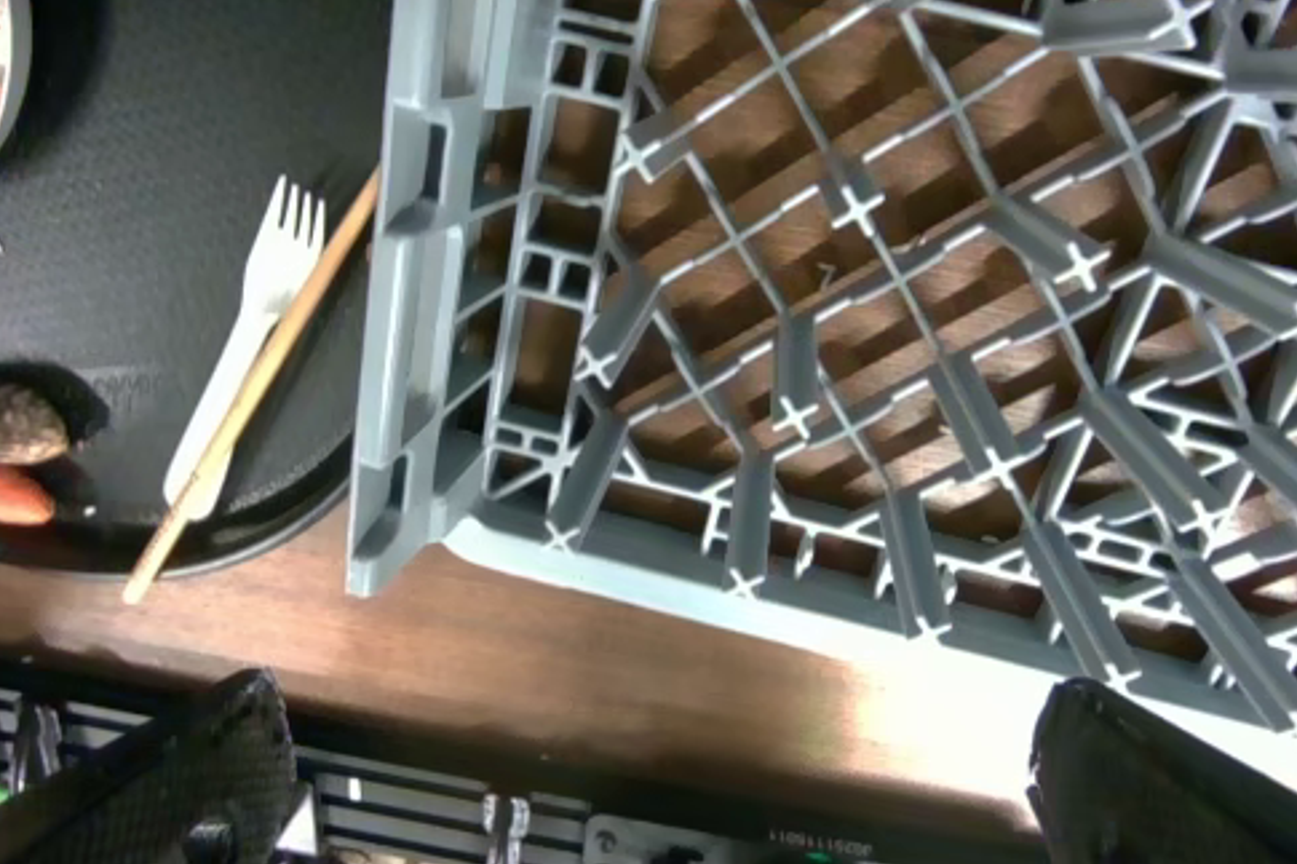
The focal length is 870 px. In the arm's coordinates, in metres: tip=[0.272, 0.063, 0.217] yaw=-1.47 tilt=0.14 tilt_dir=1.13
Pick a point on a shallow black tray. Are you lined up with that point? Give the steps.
Shallow black tray: at (209, 20)
Going straight down, the gripper lands at: (745, 280)
Offset right in the picture ≈ -0.186 m
Offset up in the picture ≈ 0.085 m
Picture right, in the arm's axes = (cos(yaw), sin(yaw)) = (cos(-1.47), sin(-1.47)) = (0.101, -0.995)
Picture up, in the arm's axes = (-sin(yaw), cos(yaw)) = (0.995, 0.101)
Move = offset right * picture right + offset up * picture up = -0.186 * (0.101, -0.995) + 0.085 * (0.995, 0.101) = (0.066, 0.194) m
Goal = tip + move = (0.272, 0.063) + (0.066, 0.194) = (0.338, 0.257) m
Length of the move = sqrt(0.066^2 + 0.194^2) = 0.205 m
Lined up (within 0.02 m)? 0.205 >= 0.02, so no
